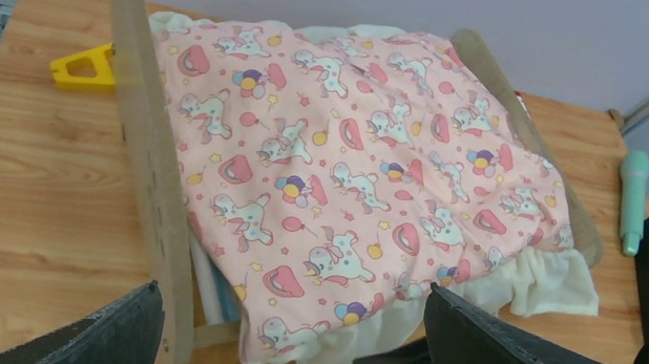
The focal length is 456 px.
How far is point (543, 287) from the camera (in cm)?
50.1
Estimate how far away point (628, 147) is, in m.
0.955
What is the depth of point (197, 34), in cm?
47.1
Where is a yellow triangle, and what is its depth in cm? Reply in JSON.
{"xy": [84, 66], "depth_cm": 59.0}
